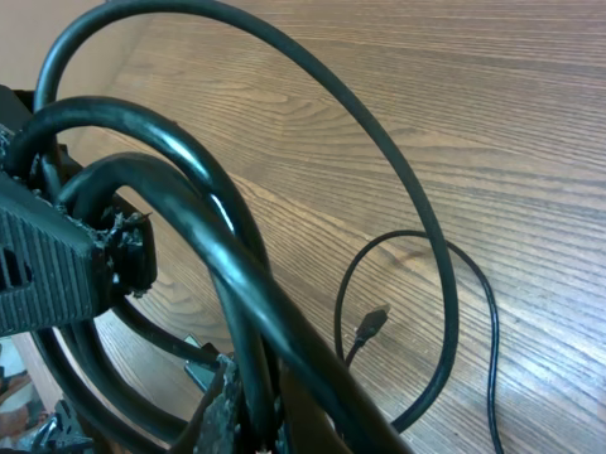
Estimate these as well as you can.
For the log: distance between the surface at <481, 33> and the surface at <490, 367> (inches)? Close to 12.8 in.
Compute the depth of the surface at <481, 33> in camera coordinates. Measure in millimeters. I'd say 428 mm.
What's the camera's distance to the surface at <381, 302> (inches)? I'd say 15.0 in.
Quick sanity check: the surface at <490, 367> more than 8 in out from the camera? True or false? true
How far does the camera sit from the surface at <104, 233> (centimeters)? Roughly 7.3 cm from the viewpoint.
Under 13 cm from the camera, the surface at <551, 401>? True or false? false
